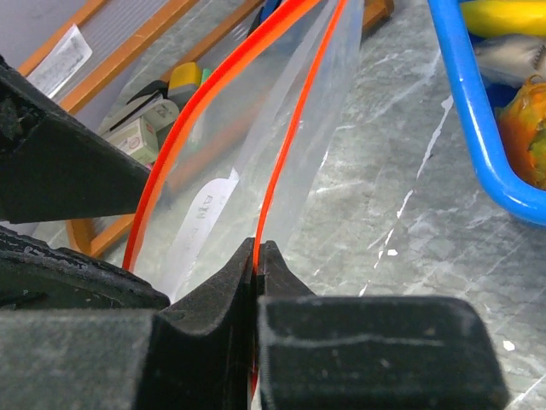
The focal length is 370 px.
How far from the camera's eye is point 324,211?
38.4 centimetres

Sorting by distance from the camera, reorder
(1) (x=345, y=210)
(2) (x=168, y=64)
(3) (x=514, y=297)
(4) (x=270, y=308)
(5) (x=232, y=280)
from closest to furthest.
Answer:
(4) (x=270, y=308)
(5) (x=232, y=280)
(3) (x=514, y=297)
(1) (x=345, y=210)
(2) (x=168, y=64)

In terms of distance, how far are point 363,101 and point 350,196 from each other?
0.115 meters

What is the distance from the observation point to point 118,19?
1.289ft

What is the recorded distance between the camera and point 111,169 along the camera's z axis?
15.2cm

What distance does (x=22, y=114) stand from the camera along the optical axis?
13.3 centimetres

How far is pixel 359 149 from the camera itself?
39.3 centimetres

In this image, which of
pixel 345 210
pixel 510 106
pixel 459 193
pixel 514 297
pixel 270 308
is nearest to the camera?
pixel 270 308

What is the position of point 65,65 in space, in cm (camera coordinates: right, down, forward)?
(-22.5, -15.1, 39.7)

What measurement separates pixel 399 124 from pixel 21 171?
339 millimetres

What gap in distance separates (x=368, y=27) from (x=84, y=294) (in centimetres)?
45.3

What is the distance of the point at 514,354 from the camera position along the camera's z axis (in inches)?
10.86

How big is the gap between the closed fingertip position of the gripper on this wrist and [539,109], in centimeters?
20.9

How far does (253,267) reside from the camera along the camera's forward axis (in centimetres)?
11.3

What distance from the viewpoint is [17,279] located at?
0.087 meters

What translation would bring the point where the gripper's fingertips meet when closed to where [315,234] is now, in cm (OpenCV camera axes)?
(4.8, 1.2, 22.9)

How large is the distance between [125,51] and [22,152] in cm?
25.8

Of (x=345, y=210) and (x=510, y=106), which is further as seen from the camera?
(x=345, y=210)

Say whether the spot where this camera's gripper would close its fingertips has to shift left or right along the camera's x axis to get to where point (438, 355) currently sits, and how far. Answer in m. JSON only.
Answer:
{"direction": "right", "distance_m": 0.019}

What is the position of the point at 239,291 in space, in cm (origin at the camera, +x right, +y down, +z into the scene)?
(-0.8, 2.2, 9.2)

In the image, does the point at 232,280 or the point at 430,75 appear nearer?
the point at 232,280

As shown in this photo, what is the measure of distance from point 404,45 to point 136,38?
0.947 feet

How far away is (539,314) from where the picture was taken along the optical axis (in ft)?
0.913

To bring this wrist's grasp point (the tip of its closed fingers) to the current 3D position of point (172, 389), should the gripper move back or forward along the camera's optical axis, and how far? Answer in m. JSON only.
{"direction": "back", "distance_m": 0.108}

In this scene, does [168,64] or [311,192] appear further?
[168,64]

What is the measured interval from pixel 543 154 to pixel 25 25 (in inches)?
24.26

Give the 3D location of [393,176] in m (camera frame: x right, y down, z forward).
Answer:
(0.119, -0.028, 0.366)
